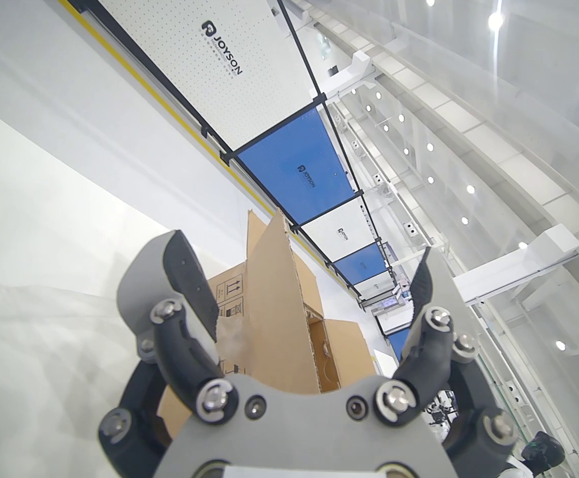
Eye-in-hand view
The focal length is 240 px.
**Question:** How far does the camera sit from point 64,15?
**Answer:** 4.2 feet.

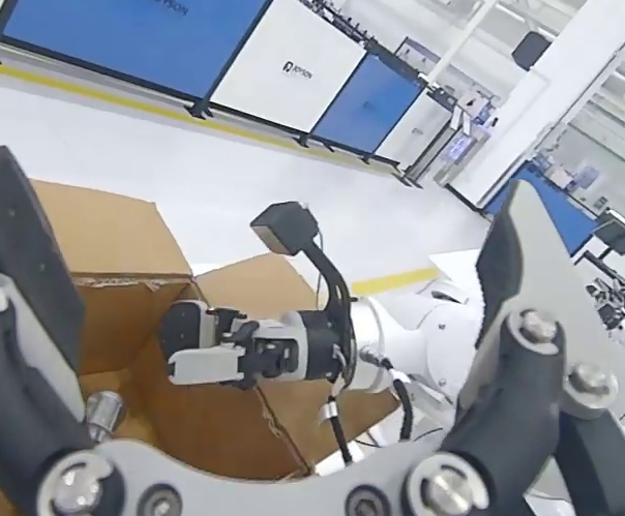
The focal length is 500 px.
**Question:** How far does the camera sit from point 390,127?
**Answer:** 17.6 feet.

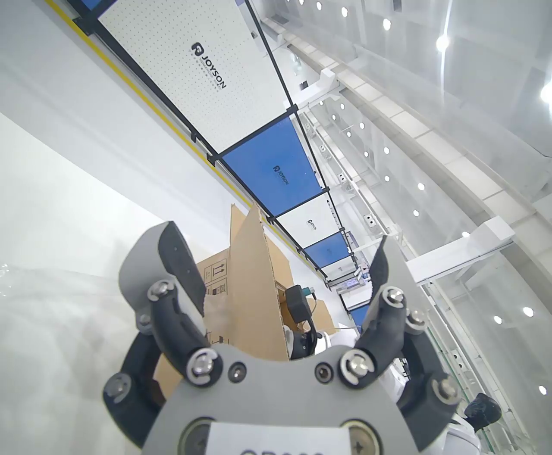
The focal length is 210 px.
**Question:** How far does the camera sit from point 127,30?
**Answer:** 4.7 feet.

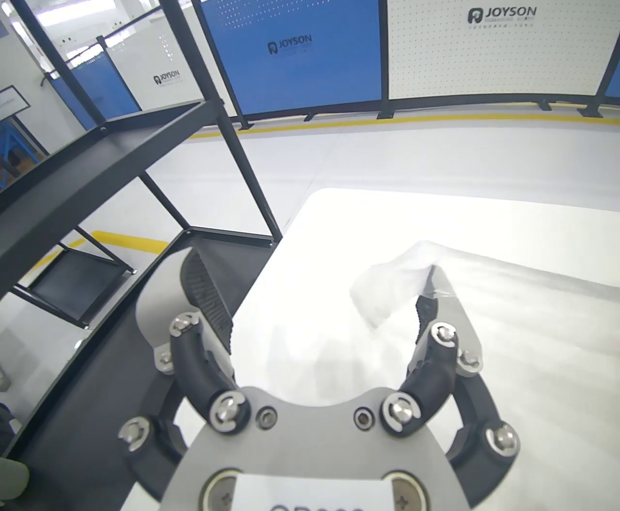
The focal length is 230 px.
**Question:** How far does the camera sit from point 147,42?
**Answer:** 6.3 feet.

